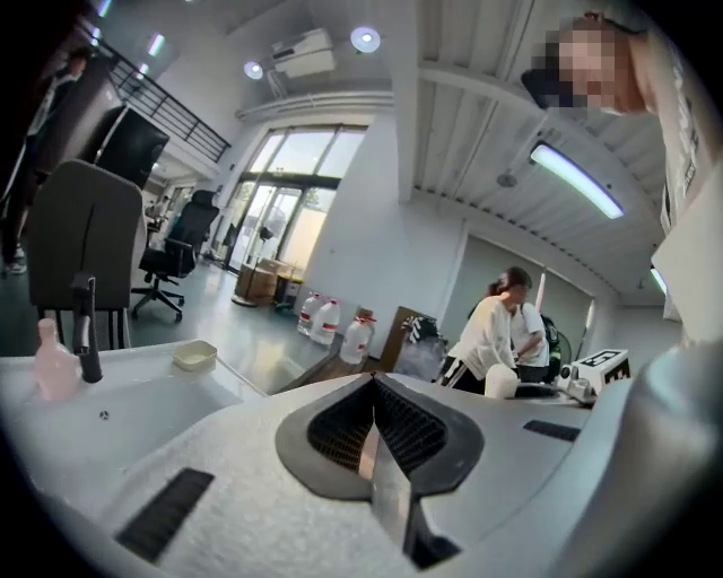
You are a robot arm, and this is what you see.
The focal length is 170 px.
Check whether the distance from the camera to the spot at pixel (379, 198) is below 2 m. no
Distance of the spot at pixel (318, 255) relative to the spot at pixel (301, 272)? Roughly is fine. 0.5 m
How far are the spot at pixel (495, 374) and the spot at pixel (365, 341) from each other? Roughly is fine. 1.8 m
Which one is more distant from the lens: the spot at pixel (495, 374) or the spot at pixel (301, 272)? the spot at pixel (301, 272)
What's the range from the camera to the spot at pixel (318, 255)? Roughly is fine. 2.8 m
What's the z-distance of the spot at pixel (403, 242) from the camera? Roughly is fine. 2.6 m
From the camera's point of view, is the spot at pixel (229, 213) more than 7 m away? no
Report the depth value at the spot at pixel (365, 341). Roughly is fine. 1.9 m
